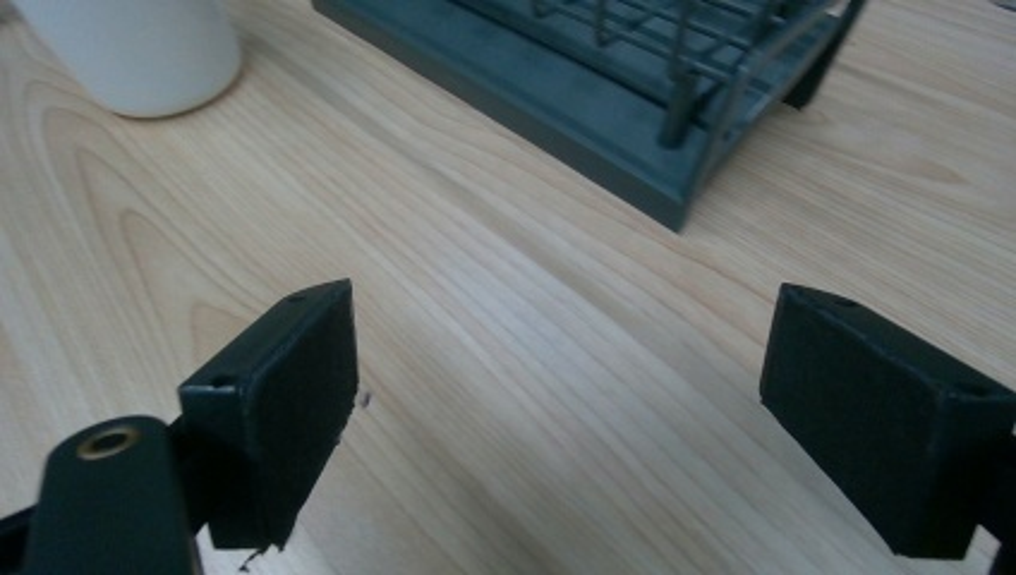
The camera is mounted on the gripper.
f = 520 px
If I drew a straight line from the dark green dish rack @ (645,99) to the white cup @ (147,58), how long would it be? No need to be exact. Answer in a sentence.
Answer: Measured in 3D, the distance from the dark green dish rack @ (645,99) to the white cup @ (147,58) is 19 cm.
